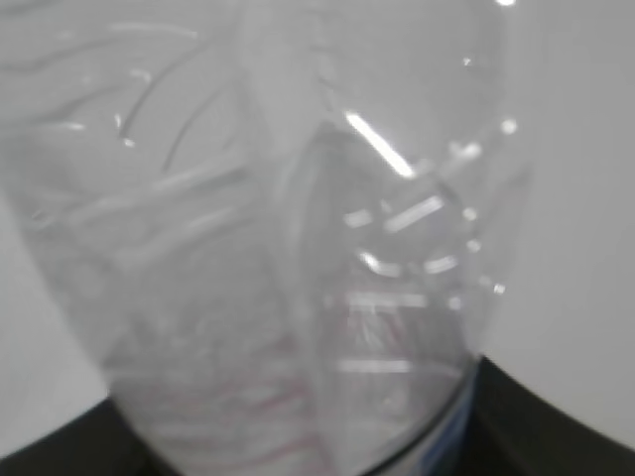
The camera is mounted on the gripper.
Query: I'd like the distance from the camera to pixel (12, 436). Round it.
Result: 26 cm.
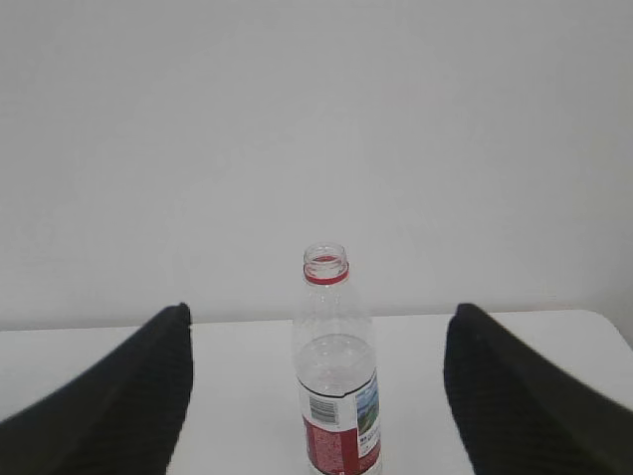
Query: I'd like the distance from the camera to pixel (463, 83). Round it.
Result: 48 cm.
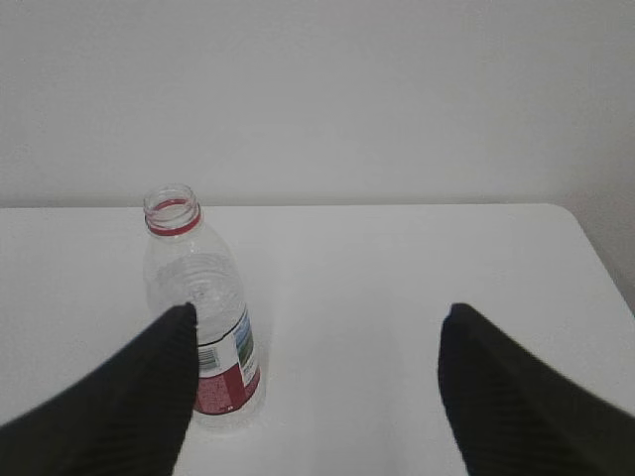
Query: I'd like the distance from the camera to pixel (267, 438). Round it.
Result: 39 cm.
